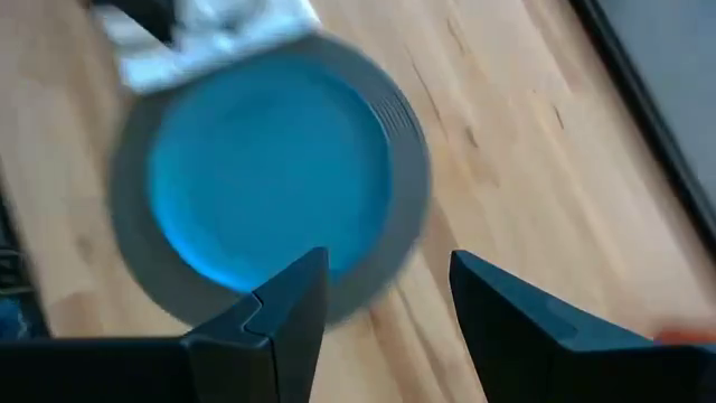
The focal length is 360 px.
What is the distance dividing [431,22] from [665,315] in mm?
455

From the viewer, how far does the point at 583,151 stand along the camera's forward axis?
0.45m

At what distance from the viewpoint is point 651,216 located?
44.2 centimetres

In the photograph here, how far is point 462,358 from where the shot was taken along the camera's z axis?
407 mm

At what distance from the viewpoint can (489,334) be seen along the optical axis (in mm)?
81

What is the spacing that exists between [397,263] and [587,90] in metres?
0.33

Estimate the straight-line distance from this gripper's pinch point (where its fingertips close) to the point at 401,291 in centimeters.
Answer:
31.9

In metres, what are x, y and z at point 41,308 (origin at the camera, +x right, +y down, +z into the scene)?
(-0.343, 0.114, 0.390)

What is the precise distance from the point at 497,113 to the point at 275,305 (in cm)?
44.5

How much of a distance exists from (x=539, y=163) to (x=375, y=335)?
0.28 metres

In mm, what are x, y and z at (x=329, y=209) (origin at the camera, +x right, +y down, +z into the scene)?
(-33, 8, 420)

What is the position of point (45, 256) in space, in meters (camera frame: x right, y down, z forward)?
(-0.346, 0.060, 0.397)

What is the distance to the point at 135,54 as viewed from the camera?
437mm

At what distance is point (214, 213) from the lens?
16.27 inches

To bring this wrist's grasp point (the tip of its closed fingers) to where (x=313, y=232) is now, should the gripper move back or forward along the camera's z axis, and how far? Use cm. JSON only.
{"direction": "forward", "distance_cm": 30.7}

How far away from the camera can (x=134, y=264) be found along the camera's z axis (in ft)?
1.32

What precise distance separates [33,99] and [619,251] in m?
0.72

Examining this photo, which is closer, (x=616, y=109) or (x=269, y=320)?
(x=269, y=320)

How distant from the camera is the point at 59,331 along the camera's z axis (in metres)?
0.39

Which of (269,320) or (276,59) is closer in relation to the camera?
(269,320)

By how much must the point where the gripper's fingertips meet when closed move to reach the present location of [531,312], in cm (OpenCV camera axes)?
(2.2, 0.2, -4.1)

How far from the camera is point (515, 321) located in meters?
0.07

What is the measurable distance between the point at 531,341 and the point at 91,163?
493mm

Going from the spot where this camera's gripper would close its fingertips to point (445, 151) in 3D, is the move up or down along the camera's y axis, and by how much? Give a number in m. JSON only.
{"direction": "up", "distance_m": 0.081}

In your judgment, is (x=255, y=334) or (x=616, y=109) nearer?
(x=255, y=334)
